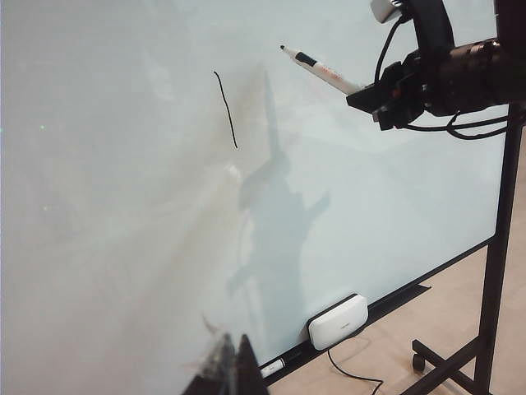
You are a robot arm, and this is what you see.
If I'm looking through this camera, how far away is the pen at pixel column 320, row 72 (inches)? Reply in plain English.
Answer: 17.3 inches.
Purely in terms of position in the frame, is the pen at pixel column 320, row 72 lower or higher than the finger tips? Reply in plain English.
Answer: In the frame, the pen at pixel column 320, row 72 appears higher than the finger tips.
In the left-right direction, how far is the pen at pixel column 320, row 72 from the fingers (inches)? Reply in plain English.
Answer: Close to 2.6 inches to the right.
